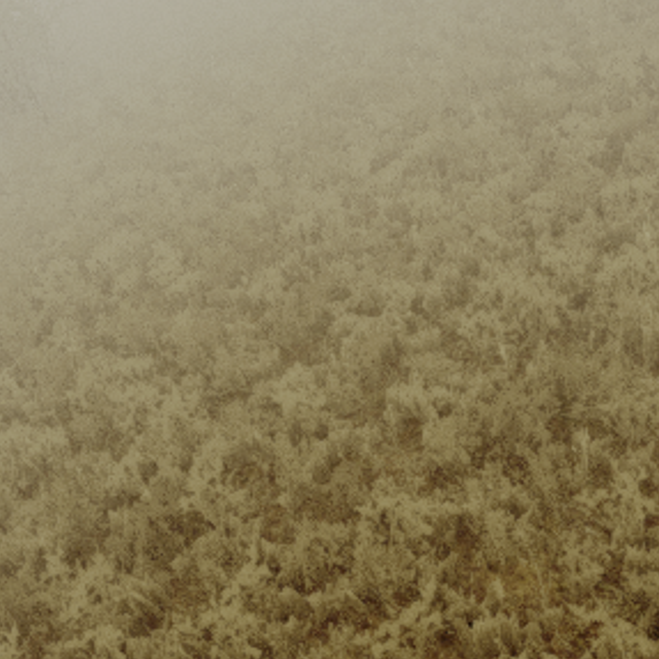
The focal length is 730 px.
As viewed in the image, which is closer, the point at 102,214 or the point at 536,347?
the point at 536,347

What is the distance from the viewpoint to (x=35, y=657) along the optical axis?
6248 millimetres

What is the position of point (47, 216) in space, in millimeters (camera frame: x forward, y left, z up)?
(12009, 4919, 1963)

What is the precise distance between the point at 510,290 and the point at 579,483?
6.78 ft

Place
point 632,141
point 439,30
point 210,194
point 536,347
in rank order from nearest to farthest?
1. point 536,347
2. point 632,141
3. point 210,194
4. point 439,30

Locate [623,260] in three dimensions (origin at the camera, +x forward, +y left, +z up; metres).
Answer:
(8.04, -2.83, 0.75)

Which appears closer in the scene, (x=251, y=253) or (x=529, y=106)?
(x=251, y=253)

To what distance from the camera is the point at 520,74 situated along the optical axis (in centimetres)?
1218

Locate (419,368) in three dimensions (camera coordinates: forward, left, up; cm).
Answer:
(775, -82, -35)

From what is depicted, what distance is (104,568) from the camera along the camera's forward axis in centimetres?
606

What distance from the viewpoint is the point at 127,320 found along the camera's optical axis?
889cm

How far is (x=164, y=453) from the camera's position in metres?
7.38

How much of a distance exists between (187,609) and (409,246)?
5.14 m

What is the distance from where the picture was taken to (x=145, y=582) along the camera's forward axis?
614 cm

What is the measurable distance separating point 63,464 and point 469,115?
786cm

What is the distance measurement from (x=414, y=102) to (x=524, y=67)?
6.59 ft

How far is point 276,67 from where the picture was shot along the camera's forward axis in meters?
14.1

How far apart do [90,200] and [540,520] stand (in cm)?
890

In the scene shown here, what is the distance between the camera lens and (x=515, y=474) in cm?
636

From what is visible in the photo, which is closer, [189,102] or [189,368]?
[189,368]

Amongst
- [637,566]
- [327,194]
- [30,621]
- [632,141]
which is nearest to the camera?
[637,566]

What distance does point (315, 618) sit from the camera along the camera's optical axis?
20.0 ft

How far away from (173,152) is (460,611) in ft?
32.8
